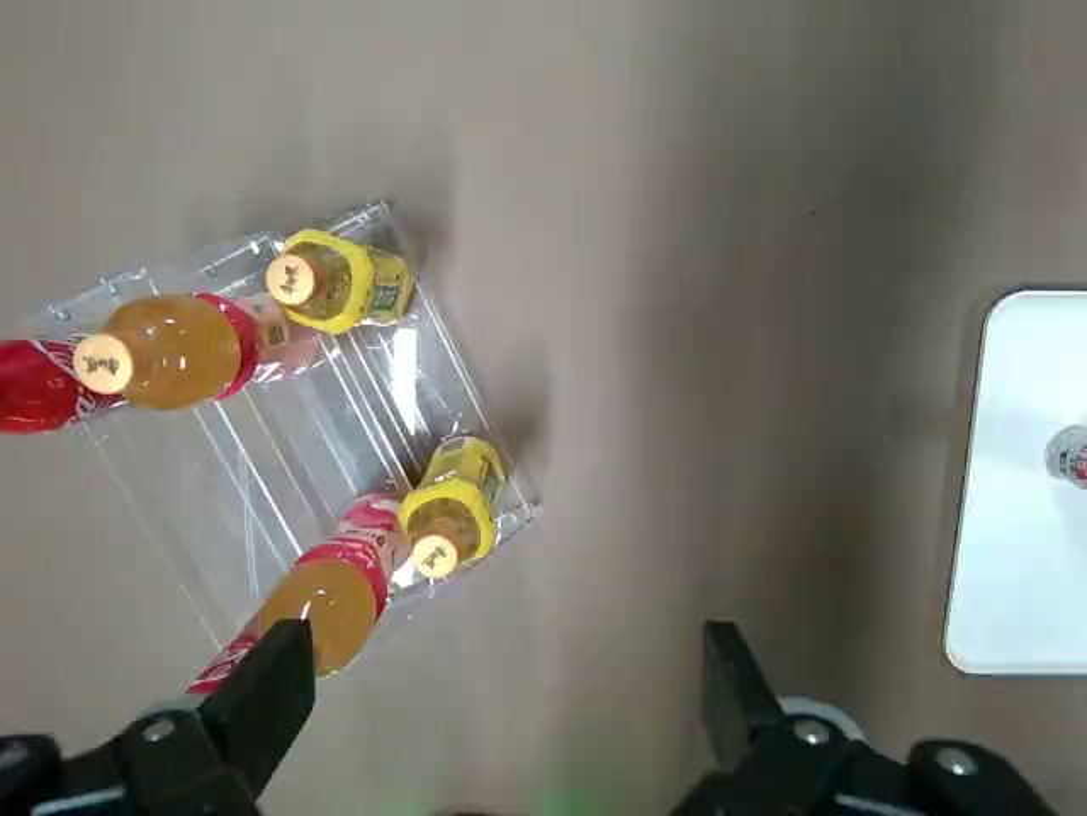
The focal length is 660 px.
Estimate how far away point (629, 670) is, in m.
0.67
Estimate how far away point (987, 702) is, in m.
0.67
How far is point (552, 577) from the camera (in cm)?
64.7
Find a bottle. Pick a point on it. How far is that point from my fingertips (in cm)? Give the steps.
Where the fingertips would meet: pixel (511, 631), depth ≈ 15.6 cm
Bottle: pixel (447, 517), depth ≈ 43.9 cm
Forward = object depth − fingertip depth = 43.9 − 15.6 = 28.3 cm
Right of the fingertips ≈ -5.7 cm
Down from the fingertips ≈ 1.6 cm
Total distance = √(forward² + right² + down²) = √(28.3² + (-5.7)² + 1.6²) = 28.9 cm
